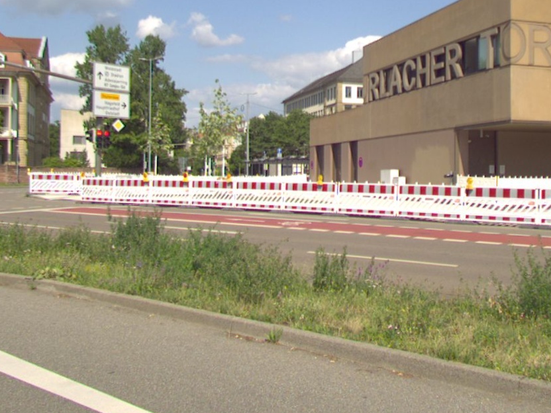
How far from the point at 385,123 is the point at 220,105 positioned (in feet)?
27.9

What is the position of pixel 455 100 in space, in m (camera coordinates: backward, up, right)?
(-24.22, 3.87, 6.79)

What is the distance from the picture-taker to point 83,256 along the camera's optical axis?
392 inches

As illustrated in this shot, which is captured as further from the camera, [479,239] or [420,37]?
[420,37]

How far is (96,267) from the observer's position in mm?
9717

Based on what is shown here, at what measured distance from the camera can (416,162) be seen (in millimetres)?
27467

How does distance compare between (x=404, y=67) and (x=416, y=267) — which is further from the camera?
(x=404, y=67)

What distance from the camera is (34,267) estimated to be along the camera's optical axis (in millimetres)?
8445

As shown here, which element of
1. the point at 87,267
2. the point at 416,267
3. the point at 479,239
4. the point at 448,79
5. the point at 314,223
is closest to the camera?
the point at 87,267

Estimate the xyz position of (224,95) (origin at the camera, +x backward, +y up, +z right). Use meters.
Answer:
(-33.43, 5.49, -2.52)

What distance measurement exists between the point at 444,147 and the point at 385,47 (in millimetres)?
7326

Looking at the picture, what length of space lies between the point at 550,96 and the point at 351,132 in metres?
14.5

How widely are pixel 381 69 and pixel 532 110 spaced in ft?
36.1

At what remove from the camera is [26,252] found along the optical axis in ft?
31.7

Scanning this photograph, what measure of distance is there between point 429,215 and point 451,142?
649 cm

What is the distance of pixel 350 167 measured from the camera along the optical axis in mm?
35433

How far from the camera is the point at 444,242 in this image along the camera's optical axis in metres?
13.5

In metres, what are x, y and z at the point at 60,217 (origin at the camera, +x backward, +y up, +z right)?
(-20.84, -0.29, -6.57)

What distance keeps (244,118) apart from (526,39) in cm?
1560

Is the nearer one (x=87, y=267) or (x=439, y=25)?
(x=87, y=267)

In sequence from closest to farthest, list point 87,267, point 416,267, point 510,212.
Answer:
point 87,267 → point 416,267 → point 510,212

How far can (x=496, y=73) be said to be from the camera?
2152cm

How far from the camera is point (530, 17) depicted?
20860 mm
